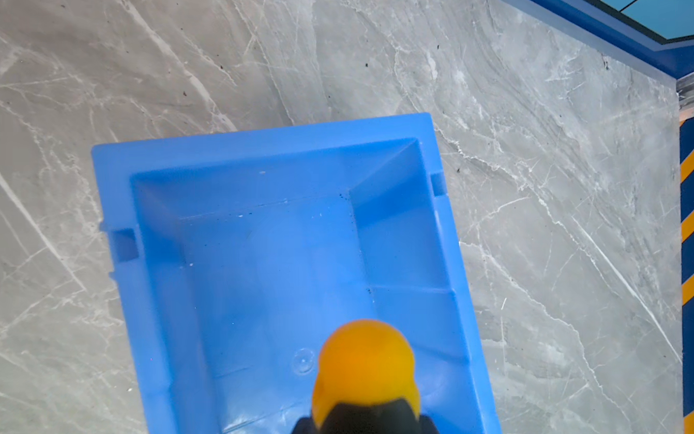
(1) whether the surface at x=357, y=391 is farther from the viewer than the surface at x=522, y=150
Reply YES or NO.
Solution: NO
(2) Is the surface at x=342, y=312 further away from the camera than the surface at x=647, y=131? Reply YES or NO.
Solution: NO
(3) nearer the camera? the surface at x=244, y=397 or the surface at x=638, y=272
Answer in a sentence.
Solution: Depth-wise, of the surface at x=244, y=397 and the surface at x=638, y=272, the nearer is the surface at x=244, y=397.
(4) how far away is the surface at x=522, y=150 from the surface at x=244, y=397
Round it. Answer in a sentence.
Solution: Going straight from the surface at x=244, y=397 to the surface at x=522, y=150 covers 33 cm.
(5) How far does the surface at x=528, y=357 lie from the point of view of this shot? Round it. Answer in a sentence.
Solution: The camera sees the surface at x=528, y=357 at a depth of 32 cm.
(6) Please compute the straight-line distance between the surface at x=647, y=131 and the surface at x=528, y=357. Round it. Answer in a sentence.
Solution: From the surface at x=647, y=131 to the surface at x=528, y=357 it is 32 cm.
